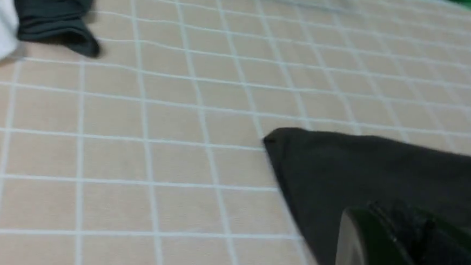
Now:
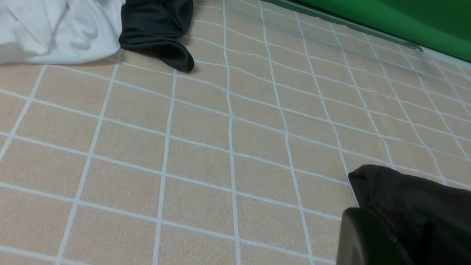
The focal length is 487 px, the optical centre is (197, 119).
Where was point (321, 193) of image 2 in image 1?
[236, 166]
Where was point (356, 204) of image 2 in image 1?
[271, 170]
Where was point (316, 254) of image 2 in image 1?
[233, 231]
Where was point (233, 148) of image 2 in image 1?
[147, 135]
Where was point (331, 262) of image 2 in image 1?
[248, 237]
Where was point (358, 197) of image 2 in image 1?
[273, 162]
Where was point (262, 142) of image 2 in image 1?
[178, 122]
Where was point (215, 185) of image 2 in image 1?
[133, 180]
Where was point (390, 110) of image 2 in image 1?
[304, 58]
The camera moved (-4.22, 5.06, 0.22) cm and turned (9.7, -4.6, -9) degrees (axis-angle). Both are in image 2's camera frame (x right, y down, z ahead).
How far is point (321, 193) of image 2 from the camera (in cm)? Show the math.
In image 1: (236, 166)
Lens distortion: small
Without the rotation = (236, 166) rotated by (-9.7, 4.6, 9) degrees = (263, 261)
Disparity in y = 261 - 193 = 68 px
Pixels from centre = 261 - 119 = 142 px
Depth = (focal length * move down - pixels from centre * move ahead) / disparity = (487 * 5.06 - 142 * 0.22) / 68 = (2464.22 - 31.24) / 68 = 2432.98 / 68 = 35.8 cm
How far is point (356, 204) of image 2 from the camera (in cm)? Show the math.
In image 1: (271, 170)
Lens distortion: small
Without the rotation = (271, 170) rotated by (-9.7, 4.6, 9) degrees = (299, 272)
Disparity in y = 272 - 204 = 68 px
Pixels from centre = 272 - 119 = 153 px
Depth = (focal length * move down - pixels from centre * move ahead) / disparity = (487 * 5.06 - 153 * 0.22) / 68 = (2464.22 - 33.66) / 68 = 2430.56 / 68 = 35.7 cm
